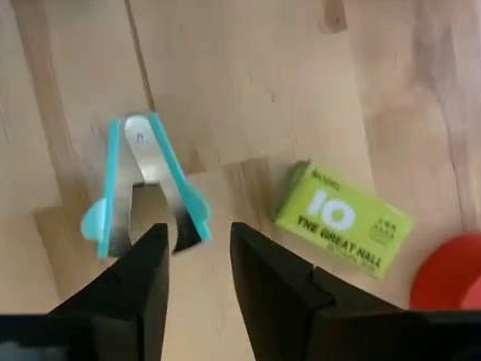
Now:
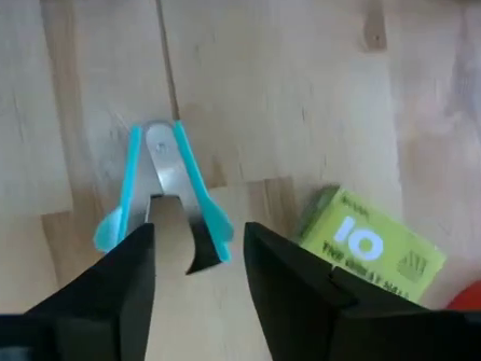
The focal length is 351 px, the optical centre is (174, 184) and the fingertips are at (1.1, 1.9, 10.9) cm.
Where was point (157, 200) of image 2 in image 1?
[138, 189]
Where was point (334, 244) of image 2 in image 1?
[309, 217]
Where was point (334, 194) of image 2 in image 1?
[305, 170]
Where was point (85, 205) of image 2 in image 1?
[72, 198]
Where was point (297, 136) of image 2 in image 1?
[267, 118]
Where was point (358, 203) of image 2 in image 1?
[328, 176]
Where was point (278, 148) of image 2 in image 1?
[249, 130]
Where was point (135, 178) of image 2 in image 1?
[117, 169]
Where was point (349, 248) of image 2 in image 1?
[323, 219]
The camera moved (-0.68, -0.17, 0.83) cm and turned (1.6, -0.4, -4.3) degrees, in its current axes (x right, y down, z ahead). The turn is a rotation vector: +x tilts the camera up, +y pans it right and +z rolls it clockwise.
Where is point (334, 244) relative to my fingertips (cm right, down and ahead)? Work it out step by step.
Same point in image 1: (309, 217)
Lens distortion: small
Corrected for the turn = (309, 217) rotated by (-1.6, 0.4, 4.3) degrees = (309, 237)
Disparity in x = 309 - 334 = -25 px
Pixels from centre = 309 - 174 = 135 px
Depth = (focal length * move right - pixels from centre * move ahead) / disparity = (351 * (-0.68) - 135 * 0.83) / (-25) = (-238.68 - 112.05) / (-25) = -350.73 / (-25) = 14.0 cm
Right of the camera = (x - centre x) * depth / focal length = (334 - 174) * 14.0 / 351 = 6.4 cm
Down from the camera = (y - centre y) * depth / focal length = (244 - 184) * 14.0 / 351 = 2.4 cm
Offset = (right, down, depth) - fingertips = (6.4, 2.4, 14.0) - (1.1, 1.9, 10.9) = (5.3, 0.5, 3.1) cm
Between the fingers? no
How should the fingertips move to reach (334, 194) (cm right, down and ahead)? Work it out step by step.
Same point in image 1: (305, 170)
Lens distortion: small
Corrected for the turn = (305, 170) rotated by (-1.6, 0.4, 4.3) degrees = (308, 190)
Disparity in x = 308 - 334 = -26 px
Pixels from centre = 308 - 174 = 134 px
Depth = (focal length * move right - pixels from centre * move ahead) / disparity = (351 * (-0.68) - 134 * 0.83) / (-26) = (-238.68 - 111.22) / (-26) = -349.9 / (-26) = 13.5 cm
Right of the camera = (x - centre x) * depth / focal length = (334 - 174) * 13.5 / 351 = 6.2 cm
Down from the camera = (y - centre y) * depth / focal length = (194 - 184) * 13.5 / 351 = 0.4 cm
Offset = (right, down, depth) - fingertips = (6.2, 0.4, 13.5) - (1.1, 1.9, 10.9) = (5.1, -1.5, 2.6) cm
Between the fingers? no
